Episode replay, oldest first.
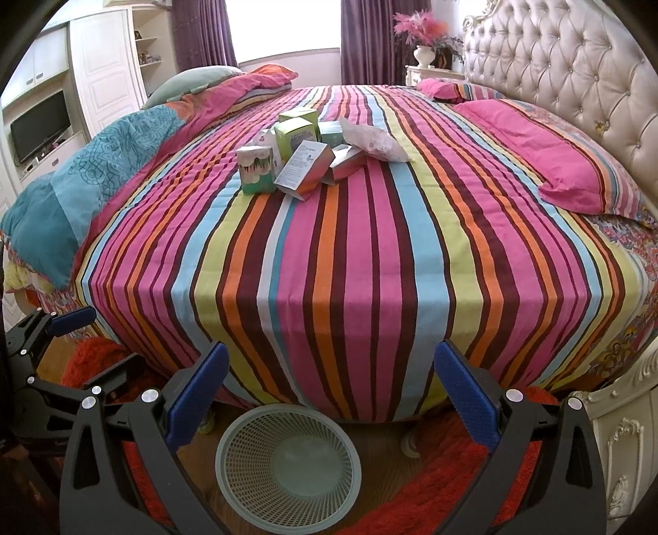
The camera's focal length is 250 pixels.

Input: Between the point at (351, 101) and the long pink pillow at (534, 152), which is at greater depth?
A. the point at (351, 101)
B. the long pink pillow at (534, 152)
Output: A
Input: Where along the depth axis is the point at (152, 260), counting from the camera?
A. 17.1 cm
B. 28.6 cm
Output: B
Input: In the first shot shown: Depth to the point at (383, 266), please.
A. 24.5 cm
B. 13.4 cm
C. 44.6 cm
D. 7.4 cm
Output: A
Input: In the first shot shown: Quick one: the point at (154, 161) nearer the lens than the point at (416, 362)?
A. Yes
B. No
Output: B
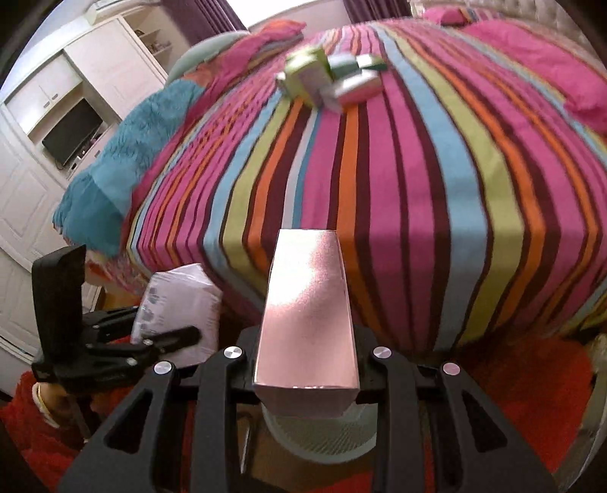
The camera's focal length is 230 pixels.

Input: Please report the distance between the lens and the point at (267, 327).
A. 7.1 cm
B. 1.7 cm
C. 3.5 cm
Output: A
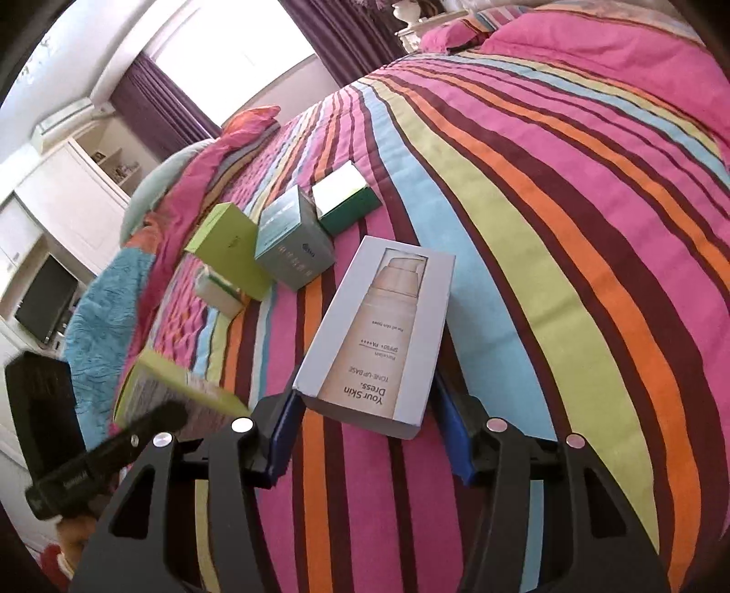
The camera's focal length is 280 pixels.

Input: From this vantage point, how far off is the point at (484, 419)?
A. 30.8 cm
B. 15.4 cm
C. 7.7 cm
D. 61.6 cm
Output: C
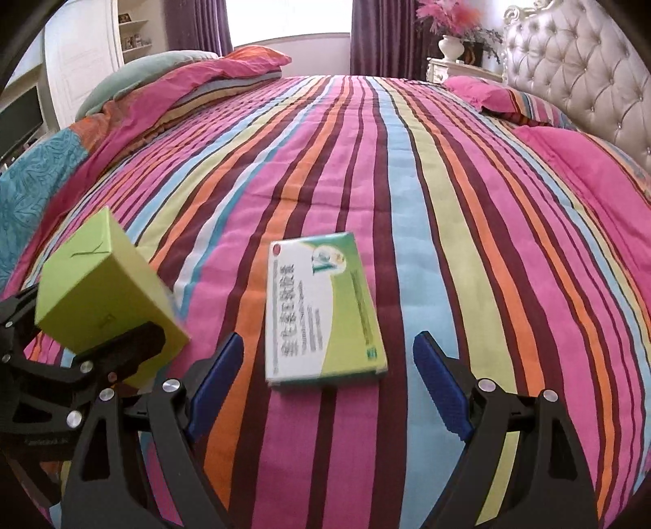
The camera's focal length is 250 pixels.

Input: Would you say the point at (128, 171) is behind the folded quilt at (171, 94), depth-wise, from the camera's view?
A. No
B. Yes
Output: A
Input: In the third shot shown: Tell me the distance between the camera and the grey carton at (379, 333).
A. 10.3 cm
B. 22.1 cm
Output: A
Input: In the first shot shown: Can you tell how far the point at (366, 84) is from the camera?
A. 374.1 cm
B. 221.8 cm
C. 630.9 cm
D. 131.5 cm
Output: B
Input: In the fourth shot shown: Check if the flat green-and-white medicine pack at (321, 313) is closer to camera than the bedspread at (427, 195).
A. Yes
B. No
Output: A
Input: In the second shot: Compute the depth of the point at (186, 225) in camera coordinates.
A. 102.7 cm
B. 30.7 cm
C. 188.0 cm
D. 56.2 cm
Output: B
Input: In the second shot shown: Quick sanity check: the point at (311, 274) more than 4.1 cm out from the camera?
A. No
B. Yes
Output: B
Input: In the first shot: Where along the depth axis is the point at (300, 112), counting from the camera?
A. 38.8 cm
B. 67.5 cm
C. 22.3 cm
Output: A
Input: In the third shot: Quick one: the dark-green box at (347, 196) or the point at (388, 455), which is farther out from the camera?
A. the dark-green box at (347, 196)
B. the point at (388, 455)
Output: A
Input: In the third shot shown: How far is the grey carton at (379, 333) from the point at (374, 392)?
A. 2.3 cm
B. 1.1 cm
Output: A
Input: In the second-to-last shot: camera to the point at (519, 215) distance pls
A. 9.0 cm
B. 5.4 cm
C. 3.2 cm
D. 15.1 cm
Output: D
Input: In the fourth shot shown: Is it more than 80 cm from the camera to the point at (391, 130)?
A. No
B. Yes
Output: A
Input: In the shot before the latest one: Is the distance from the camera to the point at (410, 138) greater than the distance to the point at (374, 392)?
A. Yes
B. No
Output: A
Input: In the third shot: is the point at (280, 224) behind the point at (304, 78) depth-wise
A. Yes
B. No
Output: B
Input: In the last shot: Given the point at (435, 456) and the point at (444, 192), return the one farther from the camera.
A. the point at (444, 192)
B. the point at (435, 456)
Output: A
